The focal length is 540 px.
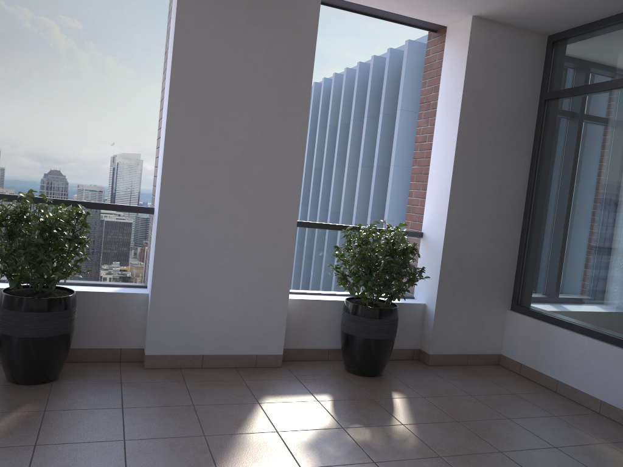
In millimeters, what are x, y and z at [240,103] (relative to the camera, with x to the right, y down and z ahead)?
(-496, -913, 3776)

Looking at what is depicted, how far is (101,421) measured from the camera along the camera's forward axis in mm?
2872

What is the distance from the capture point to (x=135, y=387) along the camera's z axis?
11.1 feet

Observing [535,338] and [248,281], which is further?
[535,338]

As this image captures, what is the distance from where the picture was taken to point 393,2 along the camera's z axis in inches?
168

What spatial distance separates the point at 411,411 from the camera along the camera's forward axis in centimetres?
349

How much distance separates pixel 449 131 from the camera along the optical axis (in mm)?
4518

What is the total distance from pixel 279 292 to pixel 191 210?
0.89 meters

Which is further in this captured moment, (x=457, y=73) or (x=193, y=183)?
(x=457, y=73)

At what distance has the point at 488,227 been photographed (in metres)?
4.62

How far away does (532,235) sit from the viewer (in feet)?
15.3

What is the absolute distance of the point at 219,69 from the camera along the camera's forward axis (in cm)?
370

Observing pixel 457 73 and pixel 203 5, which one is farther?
pixel 457 73

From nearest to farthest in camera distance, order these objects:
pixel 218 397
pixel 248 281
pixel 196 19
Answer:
pixel 218 397, pixel 196 19, pixel 248 281

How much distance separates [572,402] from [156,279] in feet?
10.4

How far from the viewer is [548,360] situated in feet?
14.1

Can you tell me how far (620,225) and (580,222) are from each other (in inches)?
13.8

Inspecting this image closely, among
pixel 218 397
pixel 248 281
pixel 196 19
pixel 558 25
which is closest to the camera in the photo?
pixel 218 397

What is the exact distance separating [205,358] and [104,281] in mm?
920

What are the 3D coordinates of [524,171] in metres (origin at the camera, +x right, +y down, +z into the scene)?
(1.86, -0.54, 4.70)

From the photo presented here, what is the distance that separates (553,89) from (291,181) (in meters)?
2.42

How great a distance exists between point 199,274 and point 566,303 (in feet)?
9.36

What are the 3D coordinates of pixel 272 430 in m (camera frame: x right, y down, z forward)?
(-0.21, 1.09, 3.00)
